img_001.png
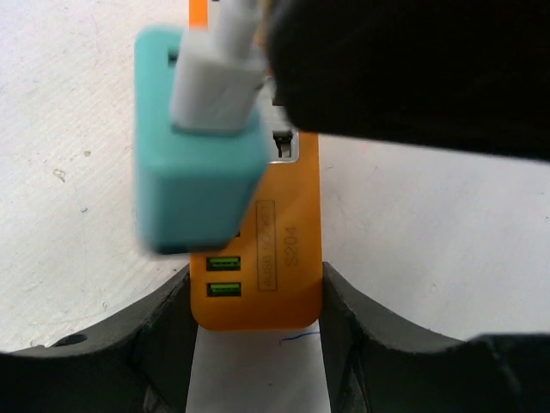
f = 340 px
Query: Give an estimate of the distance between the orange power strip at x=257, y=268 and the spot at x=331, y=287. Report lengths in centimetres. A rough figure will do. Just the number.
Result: 3
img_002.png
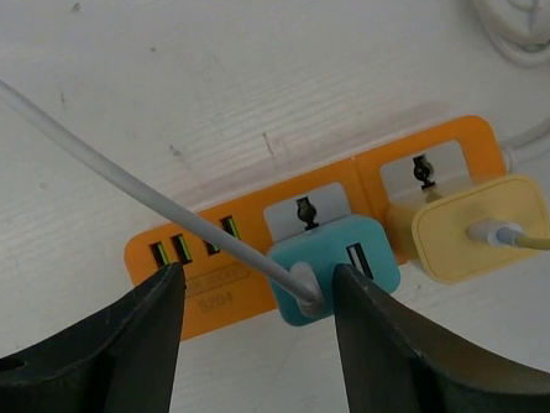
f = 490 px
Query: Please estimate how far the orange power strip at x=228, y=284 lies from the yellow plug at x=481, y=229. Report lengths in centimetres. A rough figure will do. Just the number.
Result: 10
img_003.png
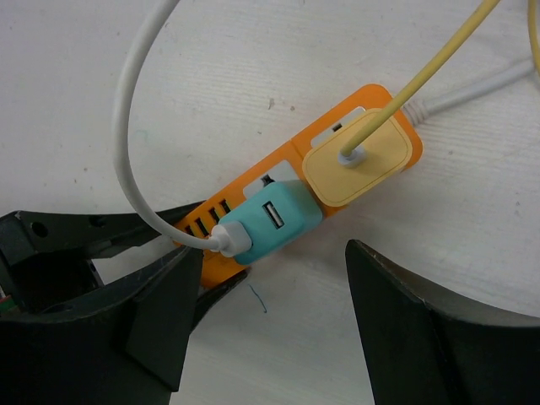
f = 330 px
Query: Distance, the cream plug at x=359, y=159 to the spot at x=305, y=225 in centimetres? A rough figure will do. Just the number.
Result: 4
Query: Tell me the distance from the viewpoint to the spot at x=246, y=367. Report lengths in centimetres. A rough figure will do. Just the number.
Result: 24
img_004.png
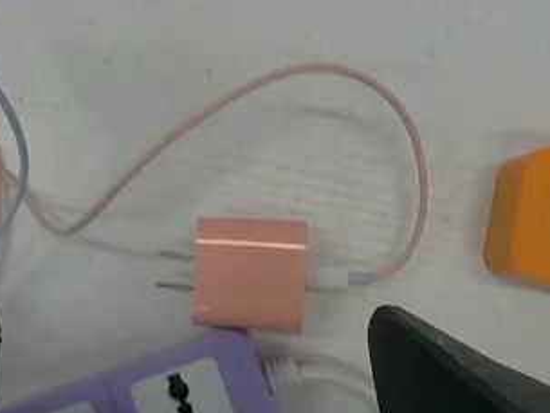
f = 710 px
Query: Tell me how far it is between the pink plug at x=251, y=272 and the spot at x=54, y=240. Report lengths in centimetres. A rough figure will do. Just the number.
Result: 9
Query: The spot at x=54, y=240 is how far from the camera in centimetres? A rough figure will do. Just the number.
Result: 29
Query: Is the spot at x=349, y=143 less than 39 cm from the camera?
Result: yes
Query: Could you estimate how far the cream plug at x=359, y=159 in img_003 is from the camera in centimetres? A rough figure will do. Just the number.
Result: 13
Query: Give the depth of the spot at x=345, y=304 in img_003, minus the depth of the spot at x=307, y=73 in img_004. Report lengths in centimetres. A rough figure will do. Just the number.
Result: -8
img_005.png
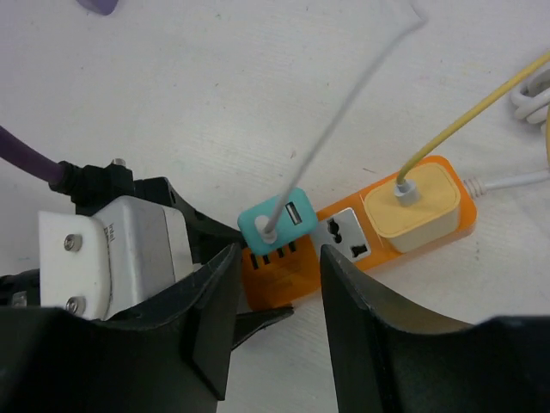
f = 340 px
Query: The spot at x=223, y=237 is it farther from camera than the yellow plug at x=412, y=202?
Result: yes
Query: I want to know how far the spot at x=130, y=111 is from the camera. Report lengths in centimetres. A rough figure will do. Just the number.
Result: 33
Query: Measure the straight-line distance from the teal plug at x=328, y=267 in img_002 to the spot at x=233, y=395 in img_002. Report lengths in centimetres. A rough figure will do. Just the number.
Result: 11
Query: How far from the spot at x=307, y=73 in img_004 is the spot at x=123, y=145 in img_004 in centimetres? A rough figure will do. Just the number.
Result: 8
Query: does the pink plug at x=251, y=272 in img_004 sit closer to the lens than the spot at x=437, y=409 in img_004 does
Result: no
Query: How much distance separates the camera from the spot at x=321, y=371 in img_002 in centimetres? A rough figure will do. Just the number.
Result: 23
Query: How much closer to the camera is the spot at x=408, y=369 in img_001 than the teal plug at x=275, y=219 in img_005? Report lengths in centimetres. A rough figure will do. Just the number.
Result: 13
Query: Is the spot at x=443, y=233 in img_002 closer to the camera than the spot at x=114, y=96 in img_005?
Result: yes
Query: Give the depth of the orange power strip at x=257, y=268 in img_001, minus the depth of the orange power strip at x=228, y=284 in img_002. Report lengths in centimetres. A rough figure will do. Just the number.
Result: -8
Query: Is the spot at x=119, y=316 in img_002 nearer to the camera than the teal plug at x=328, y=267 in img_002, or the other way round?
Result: spot at x=119, y=316 in img_002
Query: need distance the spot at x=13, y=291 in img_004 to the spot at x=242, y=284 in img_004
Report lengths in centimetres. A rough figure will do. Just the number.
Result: 10
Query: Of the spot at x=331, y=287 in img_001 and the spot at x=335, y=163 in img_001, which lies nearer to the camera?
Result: spot at x=331, y=287 in img_001
